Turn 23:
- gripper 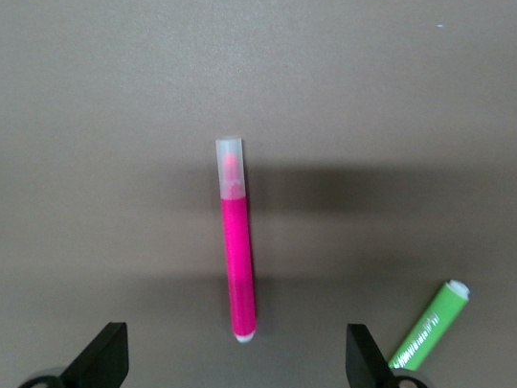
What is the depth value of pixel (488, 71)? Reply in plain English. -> It's roughly 20.6 centimeters from the lens.
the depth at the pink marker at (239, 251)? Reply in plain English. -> The depth is 22.9 centimeters.
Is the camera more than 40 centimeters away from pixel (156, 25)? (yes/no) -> no
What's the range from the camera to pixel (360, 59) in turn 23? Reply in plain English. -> Approximately 20.8 centimeters.
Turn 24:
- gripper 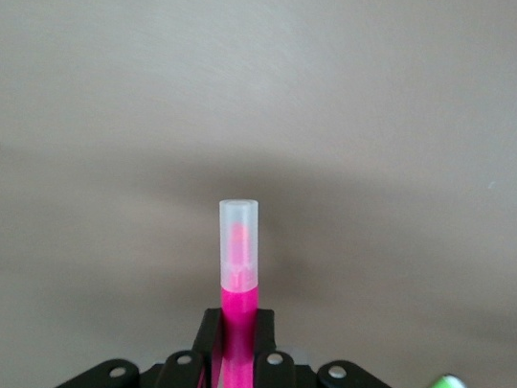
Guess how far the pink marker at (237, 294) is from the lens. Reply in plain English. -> Approximately 14.8 centimeters.
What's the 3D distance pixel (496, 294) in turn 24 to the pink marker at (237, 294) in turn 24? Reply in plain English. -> ~23.1 centimeters
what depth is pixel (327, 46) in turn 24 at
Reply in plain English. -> 23.7 centimeters from the camera.
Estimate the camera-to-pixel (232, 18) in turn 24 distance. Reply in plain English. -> It's about 23.4 centimeters away.
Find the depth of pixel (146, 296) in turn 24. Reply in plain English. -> 27.7 centimeters from the camera.
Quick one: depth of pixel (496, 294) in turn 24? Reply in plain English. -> Pixel (496, 294) in turn 24 sits about 27.7 centimeters away.
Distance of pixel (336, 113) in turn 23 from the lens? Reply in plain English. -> The depth is 21.5 centimeters.
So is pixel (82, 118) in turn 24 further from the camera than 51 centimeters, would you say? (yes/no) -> no
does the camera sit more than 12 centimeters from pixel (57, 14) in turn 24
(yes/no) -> yes
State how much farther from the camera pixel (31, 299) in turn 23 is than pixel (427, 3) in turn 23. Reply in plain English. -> It's 5.5 centimeters deeper.
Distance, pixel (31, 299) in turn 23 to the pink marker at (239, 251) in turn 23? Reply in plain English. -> Estimated: 15.2 centimeters.
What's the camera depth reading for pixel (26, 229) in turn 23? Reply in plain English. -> Maybe 24.3 centimeters.
